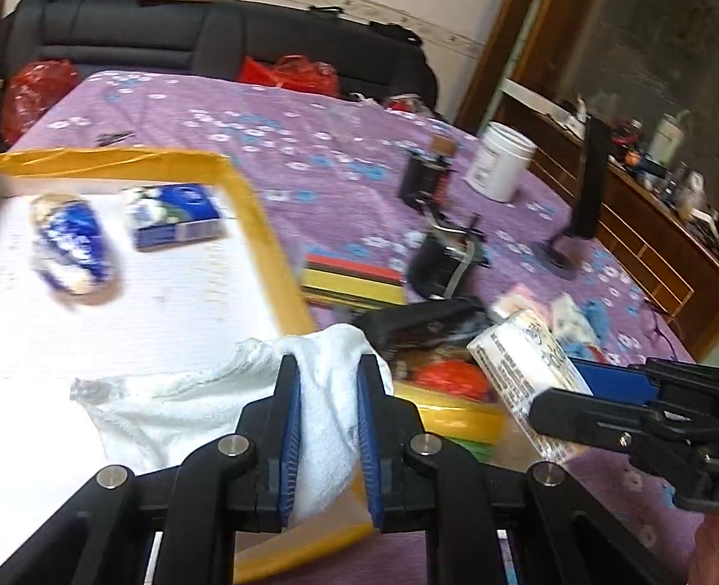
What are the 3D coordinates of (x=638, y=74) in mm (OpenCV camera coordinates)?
(1056, -765, 1041)

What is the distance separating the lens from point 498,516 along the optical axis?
2.67 inches

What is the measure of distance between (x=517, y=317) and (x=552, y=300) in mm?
315

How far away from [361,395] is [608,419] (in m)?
0.090

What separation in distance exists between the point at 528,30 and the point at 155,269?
1.752m

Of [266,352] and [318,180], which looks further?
[318,180]

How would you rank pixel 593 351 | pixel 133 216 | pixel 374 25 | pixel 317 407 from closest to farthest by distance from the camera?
pixel 317 407 → pixel 133 216 → pixel 593 351 → pixel 374 25

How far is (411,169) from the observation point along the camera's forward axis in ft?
1.480

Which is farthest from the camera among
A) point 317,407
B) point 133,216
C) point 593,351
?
point 593,351

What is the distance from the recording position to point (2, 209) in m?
0.225

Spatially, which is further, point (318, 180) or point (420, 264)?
point (318, 180)

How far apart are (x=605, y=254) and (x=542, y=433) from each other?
57.1 cm

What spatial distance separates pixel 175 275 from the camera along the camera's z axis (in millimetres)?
261

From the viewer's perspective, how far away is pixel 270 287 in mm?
267

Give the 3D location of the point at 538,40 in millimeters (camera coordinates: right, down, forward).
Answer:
(768, -1014, 1292)

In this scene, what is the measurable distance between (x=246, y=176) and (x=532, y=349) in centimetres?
35.3

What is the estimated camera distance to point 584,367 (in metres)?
0.166

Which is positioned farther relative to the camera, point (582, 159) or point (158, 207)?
point (582, 159)

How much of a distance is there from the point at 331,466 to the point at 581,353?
0.921 ft

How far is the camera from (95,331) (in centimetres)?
20.3

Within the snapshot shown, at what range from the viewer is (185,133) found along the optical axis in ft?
1.429

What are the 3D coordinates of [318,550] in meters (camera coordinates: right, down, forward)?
(-0.014, 0.105, 0.137)

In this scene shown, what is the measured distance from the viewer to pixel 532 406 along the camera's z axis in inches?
5.34
